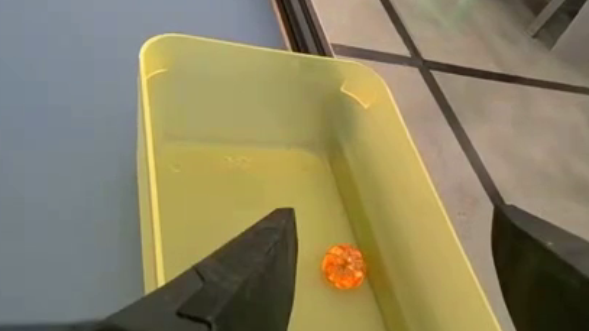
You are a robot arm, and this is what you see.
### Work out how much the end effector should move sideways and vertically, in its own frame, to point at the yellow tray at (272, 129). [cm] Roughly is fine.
left by 5 cm, down by 3 cm

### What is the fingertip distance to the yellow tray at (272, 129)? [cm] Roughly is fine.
roughly 18 cm

